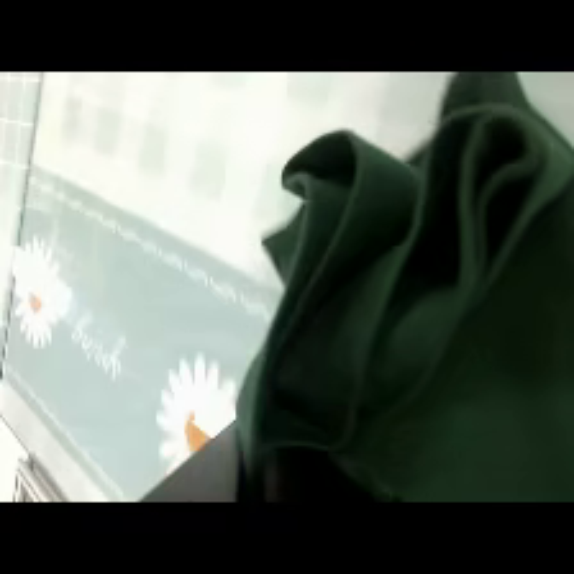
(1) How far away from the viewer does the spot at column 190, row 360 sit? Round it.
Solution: Somewhere near 48 centimeters.
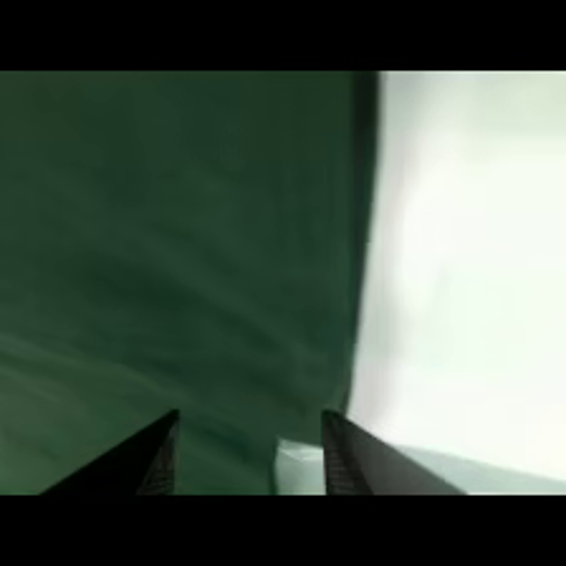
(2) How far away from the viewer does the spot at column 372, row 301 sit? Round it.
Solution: Somewhere near 20 centimeters.
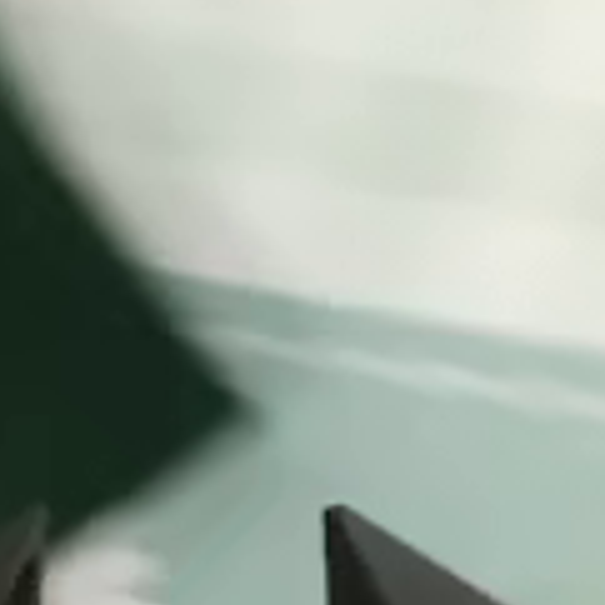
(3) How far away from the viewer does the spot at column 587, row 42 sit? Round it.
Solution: Somewhere near 37 centimeters.
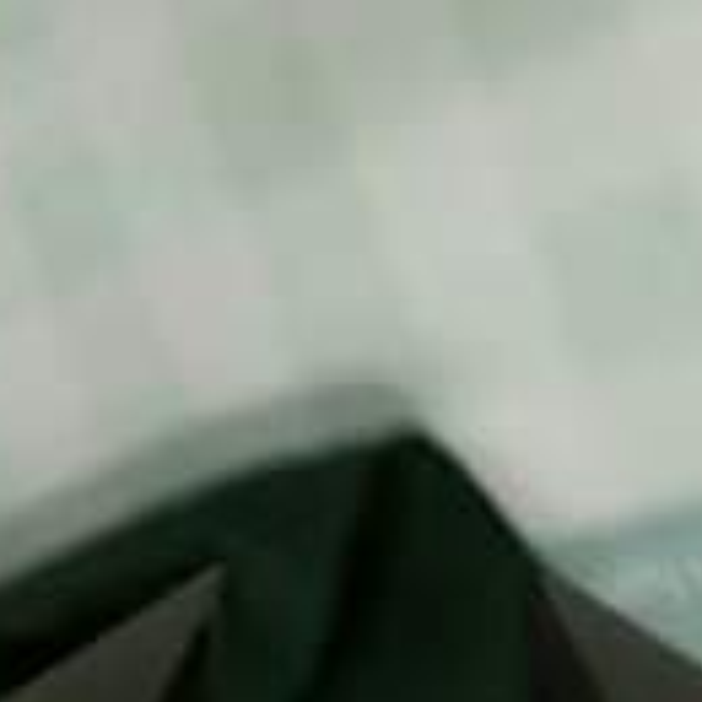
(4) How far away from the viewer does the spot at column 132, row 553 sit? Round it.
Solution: Somewhere near 41 centimeters.
